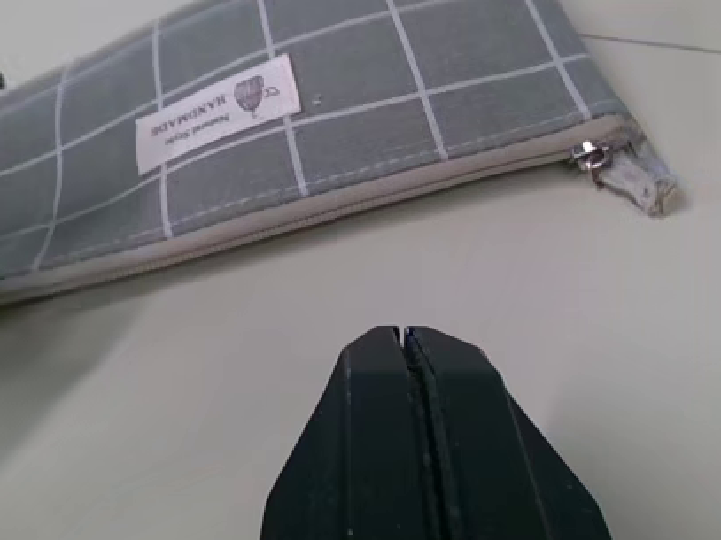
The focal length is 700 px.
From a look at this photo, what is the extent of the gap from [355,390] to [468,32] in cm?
16.5

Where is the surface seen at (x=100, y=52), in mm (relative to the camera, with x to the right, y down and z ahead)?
(-99, -82, 265)

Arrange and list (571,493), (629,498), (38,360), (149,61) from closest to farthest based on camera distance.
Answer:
(571,493), (629,498), (38,360), (149,61)

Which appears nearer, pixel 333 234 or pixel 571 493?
pixel 571 493

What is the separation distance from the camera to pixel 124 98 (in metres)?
0.24

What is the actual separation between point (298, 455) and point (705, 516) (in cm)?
8.9

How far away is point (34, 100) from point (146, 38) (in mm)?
49

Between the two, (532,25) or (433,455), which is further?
(532,25)

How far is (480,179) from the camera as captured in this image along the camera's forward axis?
0.21 meters

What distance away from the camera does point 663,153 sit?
0.664 ft

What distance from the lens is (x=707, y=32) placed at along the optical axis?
0.825ft

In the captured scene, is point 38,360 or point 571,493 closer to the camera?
point 571,493

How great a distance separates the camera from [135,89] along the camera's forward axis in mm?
240

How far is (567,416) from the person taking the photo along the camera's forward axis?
142mm

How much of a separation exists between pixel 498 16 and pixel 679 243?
8.8 cm

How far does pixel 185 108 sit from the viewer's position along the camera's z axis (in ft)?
0.73

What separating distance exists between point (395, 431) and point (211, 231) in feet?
0.44

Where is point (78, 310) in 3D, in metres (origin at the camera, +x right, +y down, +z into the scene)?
(-0.080, 0.012, 0.195)

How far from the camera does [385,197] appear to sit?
0.637 ft

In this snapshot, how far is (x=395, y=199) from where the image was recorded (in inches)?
7.69

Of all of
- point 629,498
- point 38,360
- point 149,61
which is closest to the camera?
point 629,498

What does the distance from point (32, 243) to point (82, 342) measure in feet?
0.14

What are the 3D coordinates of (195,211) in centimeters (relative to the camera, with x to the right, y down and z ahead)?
(-4.6, -1.6, 19.6)
